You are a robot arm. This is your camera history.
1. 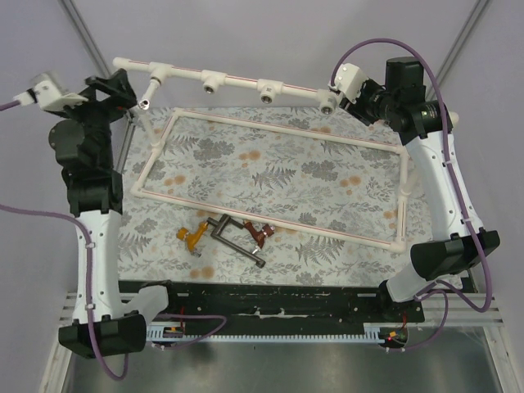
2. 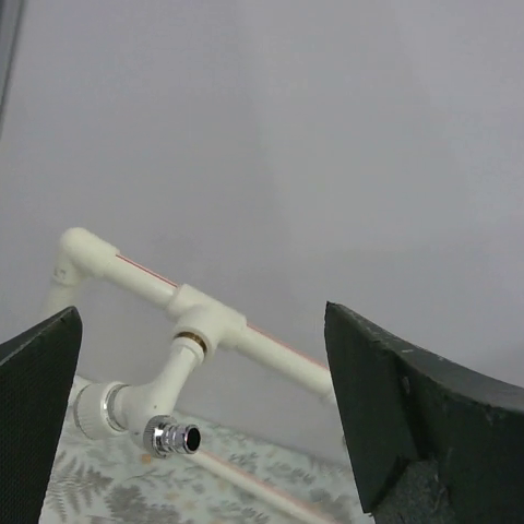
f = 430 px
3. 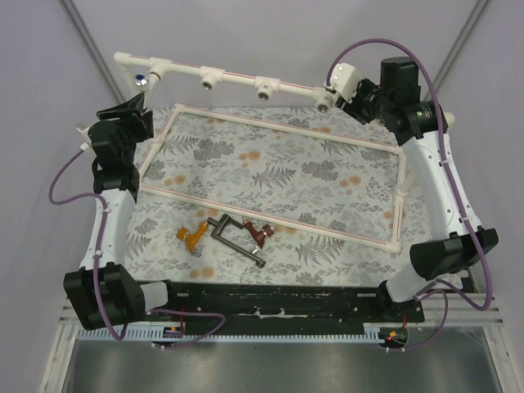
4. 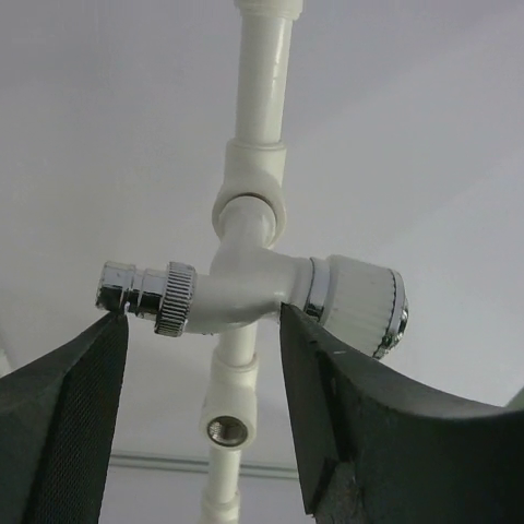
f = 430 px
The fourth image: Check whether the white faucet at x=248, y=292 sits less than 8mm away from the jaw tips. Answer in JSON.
{"result": false}
